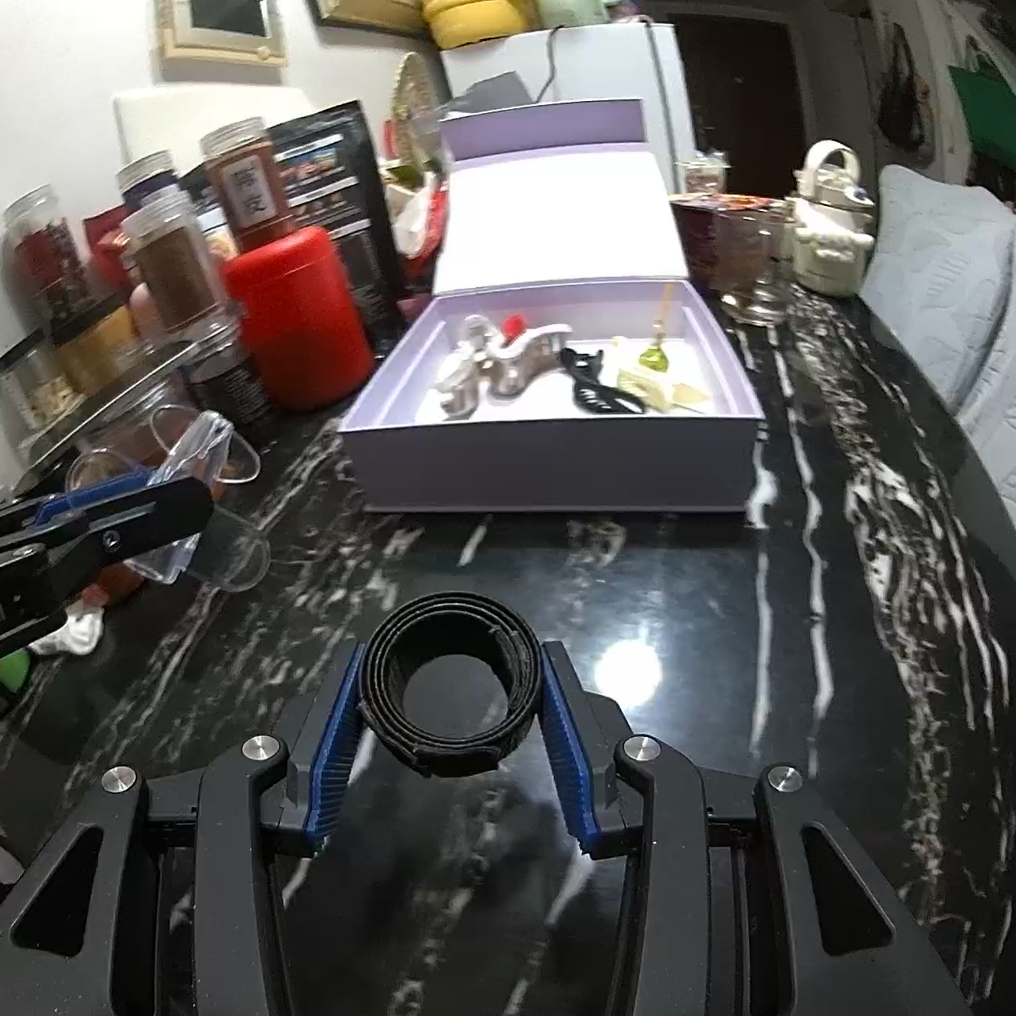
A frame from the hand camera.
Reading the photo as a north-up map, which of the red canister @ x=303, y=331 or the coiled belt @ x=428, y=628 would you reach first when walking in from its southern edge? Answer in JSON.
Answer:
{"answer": "the coiled belt"}
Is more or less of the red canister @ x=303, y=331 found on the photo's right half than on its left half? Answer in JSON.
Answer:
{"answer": "less"}
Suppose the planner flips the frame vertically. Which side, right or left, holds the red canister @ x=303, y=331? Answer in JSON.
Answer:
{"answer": "left"}
